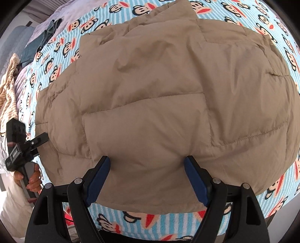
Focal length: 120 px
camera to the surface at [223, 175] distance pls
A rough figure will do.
10 centimetres.
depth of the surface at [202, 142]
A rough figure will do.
I'd say 11 centimetres.
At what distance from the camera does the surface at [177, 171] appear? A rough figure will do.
About 12 centimetres.
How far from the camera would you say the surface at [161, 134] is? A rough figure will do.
That's 11 centimetres.
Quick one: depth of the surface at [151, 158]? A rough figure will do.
12 centimetres from the camera.
